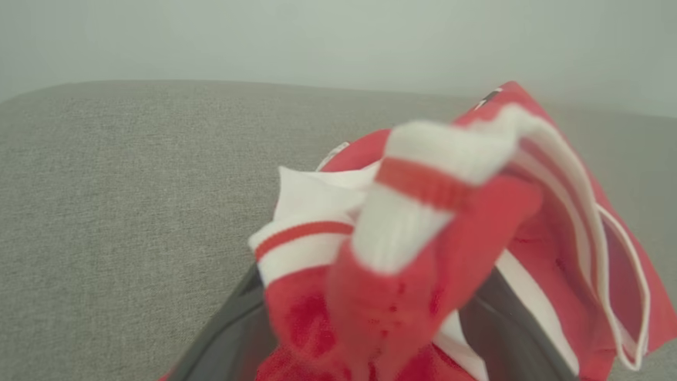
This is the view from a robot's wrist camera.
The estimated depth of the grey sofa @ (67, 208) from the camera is eight inches.
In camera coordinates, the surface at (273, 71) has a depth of nineteen inches.
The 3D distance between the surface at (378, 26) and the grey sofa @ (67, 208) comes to fifteen inches.
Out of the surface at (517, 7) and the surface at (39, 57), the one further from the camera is the surface at (517, 7).
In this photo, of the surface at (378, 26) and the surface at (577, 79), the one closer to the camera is the surface at (378, 26).
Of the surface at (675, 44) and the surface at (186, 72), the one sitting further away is the surface at (675, 44).
